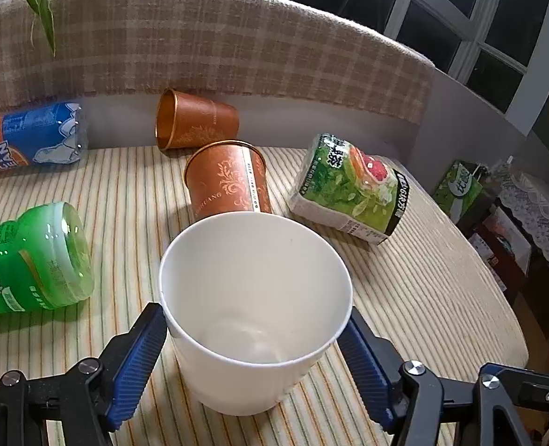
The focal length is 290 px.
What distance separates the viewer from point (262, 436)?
5.40 inches

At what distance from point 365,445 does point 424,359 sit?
0.10 meters

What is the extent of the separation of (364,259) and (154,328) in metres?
0.23

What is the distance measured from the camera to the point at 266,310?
6.16 inches

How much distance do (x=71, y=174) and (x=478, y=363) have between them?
1.534 ft

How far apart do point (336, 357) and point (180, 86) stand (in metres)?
0.32

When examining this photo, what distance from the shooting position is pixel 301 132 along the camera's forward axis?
0.42m

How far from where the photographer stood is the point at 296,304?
0.460 feet

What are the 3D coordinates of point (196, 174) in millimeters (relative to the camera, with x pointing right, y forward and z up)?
(-61, 217, 38)

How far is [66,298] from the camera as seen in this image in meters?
0.13

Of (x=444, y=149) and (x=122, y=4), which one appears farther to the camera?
(x=444, y=149)

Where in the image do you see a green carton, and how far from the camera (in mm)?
[351, 189], 239 mm

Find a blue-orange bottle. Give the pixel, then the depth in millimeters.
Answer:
(33,138), 196 millimeters

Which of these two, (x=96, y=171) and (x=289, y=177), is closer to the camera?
(x=96, y=171)

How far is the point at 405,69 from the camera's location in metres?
0.40

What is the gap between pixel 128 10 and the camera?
0.667 ft

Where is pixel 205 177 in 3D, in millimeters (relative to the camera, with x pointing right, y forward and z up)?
(-51, 208, 34)

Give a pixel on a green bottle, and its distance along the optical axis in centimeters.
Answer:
(10,266), 10.5 centimeters

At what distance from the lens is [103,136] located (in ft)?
0.96

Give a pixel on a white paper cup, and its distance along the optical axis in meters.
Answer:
(255, 313), 0.159 meters

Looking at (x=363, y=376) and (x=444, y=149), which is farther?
(x=444, y=149)

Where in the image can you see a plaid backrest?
(201, 51)
